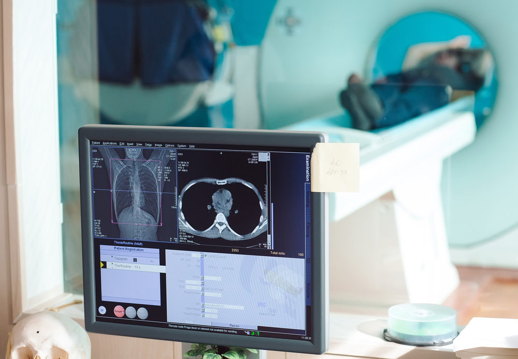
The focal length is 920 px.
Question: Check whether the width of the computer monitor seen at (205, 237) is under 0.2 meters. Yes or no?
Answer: No.

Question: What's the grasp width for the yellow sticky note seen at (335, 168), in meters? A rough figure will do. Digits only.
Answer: 0.1

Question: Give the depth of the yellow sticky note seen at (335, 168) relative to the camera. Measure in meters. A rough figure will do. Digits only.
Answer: 1.5

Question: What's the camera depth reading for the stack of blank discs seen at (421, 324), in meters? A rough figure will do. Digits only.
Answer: 1.6

